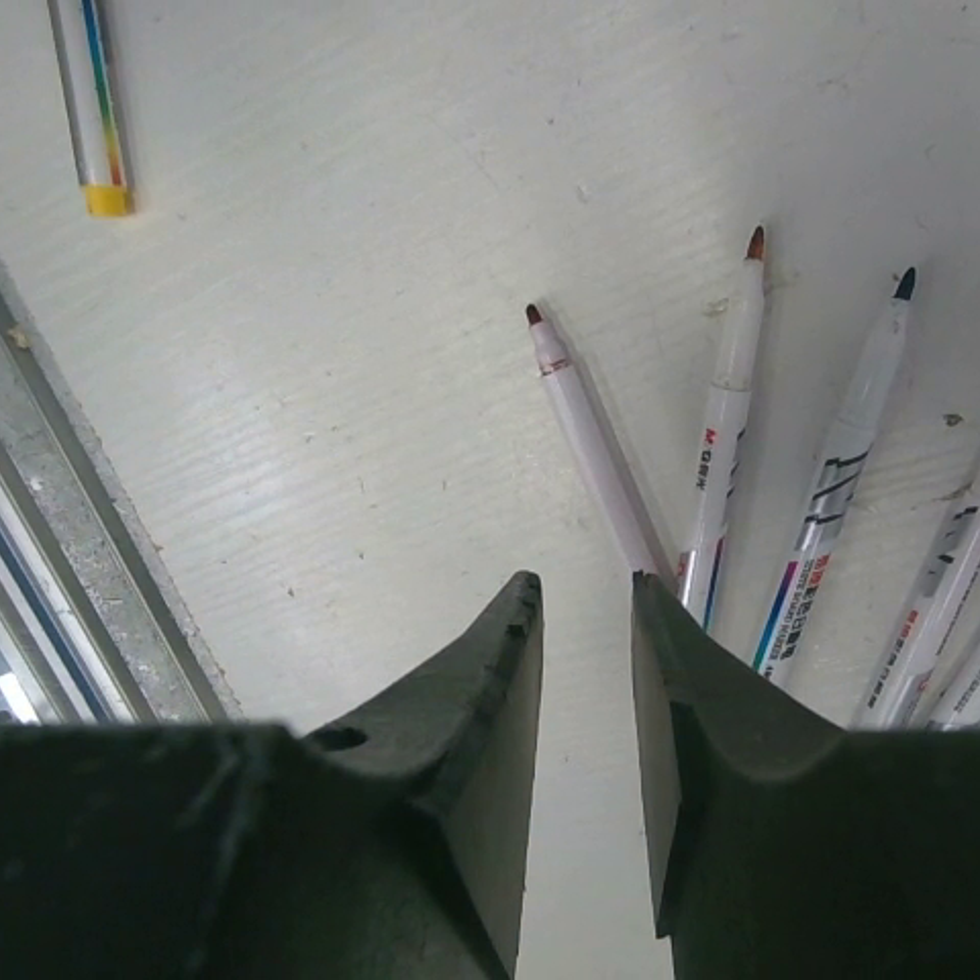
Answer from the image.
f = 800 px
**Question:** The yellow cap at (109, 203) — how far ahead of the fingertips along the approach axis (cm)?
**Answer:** 10.9

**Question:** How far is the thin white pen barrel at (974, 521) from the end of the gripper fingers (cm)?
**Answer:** 9.5

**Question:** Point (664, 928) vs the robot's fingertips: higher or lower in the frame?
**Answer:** lower

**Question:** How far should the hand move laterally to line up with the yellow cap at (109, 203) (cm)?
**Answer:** left by 12.6

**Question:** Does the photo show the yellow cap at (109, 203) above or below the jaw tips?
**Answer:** above

